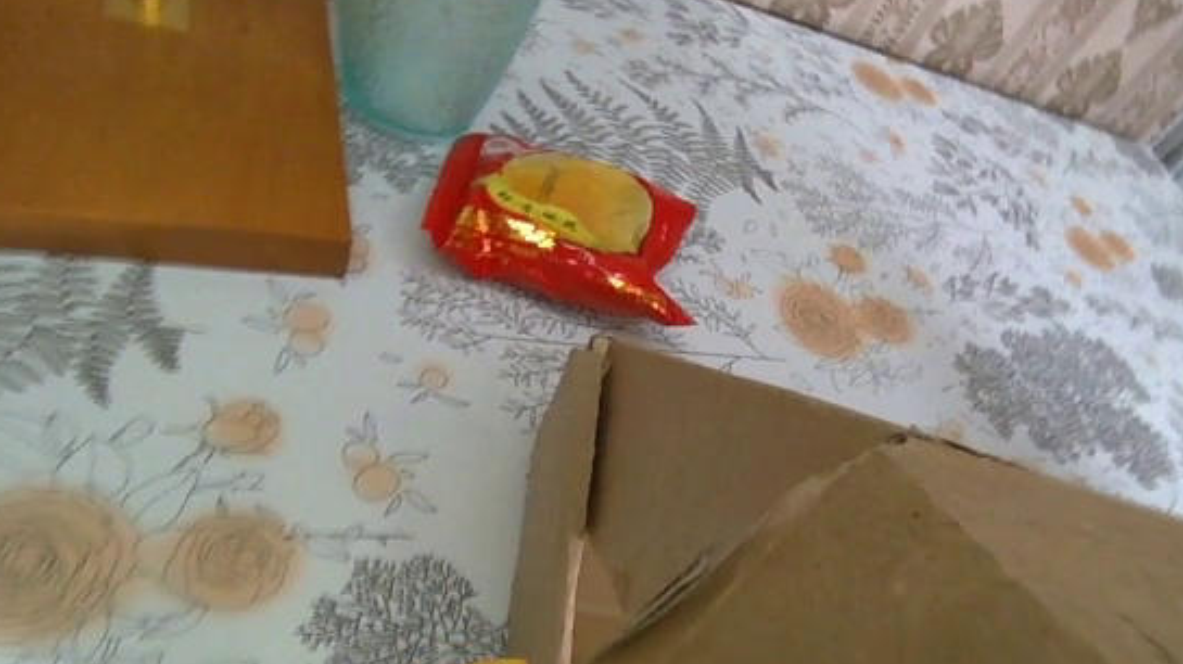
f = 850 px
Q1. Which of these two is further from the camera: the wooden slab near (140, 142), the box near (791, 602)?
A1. the wooden slab

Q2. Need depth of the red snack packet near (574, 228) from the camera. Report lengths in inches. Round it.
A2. 12 inches

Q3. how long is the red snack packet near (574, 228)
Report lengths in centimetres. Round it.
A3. 9 centimetres

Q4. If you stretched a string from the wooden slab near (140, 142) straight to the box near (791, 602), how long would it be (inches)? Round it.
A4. 10 inches

